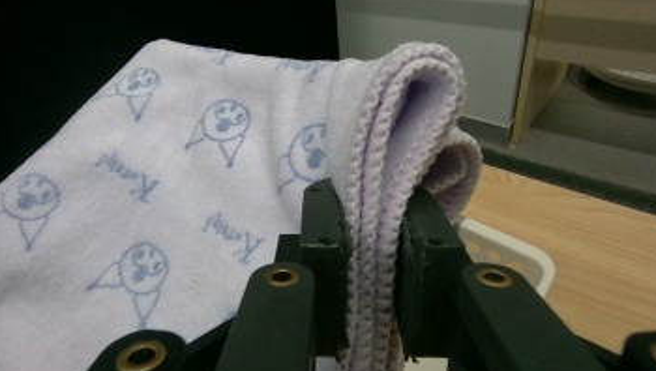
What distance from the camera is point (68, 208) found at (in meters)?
0.14

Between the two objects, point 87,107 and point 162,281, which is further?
point 87,107

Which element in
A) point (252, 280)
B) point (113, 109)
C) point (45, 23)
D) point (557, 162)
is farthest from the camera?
point (557, 162)

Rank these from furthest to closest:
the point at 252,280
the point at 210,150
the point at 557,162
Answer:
1. the point at 557,162
2. the point at 210,150
3. the point at 252,280

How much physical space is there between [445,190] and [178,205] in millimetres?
85

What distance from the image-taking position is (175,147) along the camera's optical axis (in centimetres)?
14.7

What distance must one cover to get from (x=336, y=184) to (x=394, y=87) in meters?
0.03

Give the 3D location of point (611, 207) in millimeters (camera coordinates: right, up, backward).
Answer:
(270, -21, -384)

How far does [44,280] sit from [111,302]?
2.7cm

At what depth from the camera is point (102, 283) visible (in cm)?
12.6

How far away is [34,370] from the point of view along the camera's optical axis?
0.12 meters

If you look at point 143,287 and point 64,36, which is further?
point 64,36

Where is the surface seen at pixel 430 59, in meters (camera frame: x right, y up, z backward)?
(0.022, 0.027, -0.088)

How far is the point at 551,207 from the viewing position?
39.4 centimetres

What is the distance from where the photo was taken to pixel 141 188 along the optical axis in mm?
142

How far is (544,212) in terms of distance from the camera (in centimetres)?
39.0

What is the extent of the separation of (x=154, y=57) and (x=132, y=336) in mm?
144

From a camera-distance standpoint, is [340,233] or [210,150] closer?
[340,233]

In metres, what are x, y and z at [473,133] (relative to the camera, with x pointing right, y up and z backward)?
(0.528, 0.187, -1.481)

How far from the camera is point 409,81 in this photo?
3.54 inches

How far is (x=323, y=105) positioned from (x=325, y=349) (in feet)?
0.24

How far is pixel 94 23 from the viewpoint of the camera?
0.83m

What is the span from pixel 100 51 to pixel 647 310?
3.235 ft
